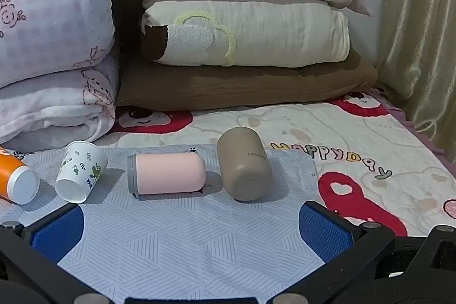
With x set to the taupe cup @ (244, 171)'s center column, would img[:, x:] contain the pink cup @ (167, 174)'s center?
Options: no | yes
no
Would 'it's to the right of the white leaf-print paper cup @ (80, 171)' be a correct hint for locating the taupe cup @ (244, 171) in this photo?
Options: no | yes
yes
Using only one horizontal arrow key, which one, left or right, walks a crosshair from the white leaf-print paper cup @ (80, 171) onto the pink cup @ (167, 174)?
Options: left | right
right
